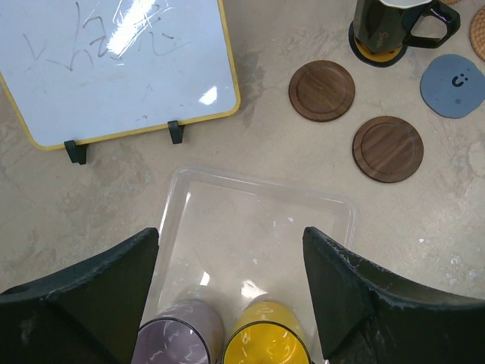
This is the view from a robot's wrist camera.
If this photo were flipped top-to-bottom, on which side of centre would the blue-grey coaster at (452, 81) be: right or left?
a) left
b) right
b
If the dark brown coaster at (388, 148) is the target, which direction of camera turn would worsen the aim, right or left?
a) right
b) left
b
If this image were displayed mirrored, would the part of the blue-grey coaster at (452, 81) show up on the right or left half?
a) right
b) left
b
